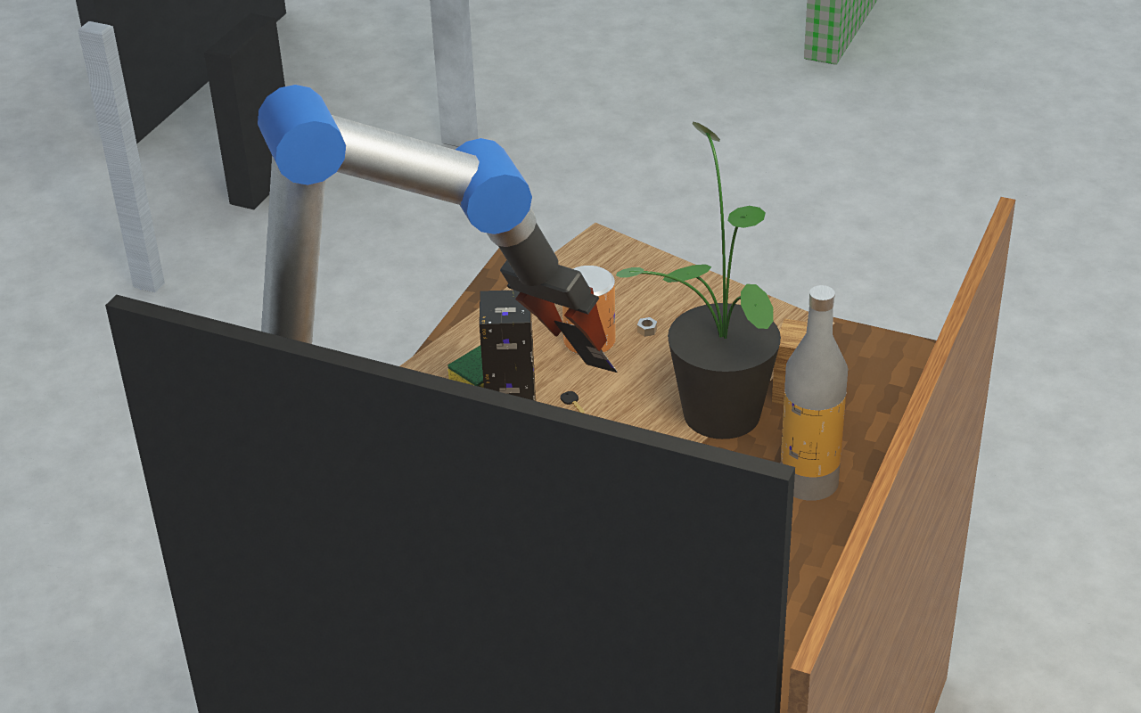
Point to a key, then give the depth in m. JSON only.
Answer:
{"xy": [571, 399], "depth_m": 2.518}

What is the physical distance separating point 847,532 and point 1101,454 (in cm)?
130.0

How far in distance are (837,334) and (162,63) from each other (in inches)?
92.70

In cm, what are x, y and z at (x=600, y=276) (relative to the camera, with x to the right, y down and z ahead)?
(4.1, -11.1, 256.0)

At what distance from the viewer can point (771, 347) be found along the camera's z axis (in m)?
2.39

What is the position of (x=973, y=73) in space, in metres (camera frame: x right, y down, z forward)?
(0.999, -0.701, 4.561)

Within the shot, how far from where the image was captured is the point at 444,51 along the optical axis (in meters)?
4.20

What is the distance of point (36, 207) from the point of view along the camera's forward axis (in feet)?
13.79

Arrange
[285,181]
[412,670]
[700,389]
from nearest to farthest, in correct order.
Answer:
[285,181], [412,670], [700,389]

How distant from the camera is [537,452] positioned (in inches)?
69.53

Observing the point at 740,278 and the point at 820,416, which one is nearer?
the point at 820,416

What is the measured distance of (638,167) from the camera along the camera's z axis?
4.26 m

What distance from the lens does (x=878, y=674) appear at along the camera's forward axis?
7.366 ft

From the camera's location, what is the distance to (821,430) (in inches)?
89.86

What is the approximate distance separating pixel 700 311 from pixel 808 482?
280mm

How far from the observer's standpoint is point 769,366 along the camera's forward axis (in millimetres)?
2387

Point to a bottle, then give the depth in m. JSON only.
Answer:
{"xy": [815, 403], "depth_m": 2.255}

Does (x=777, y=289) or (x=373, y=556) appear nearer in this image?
(x=373, y=556)

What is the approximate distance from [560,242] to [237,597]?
2.03 m
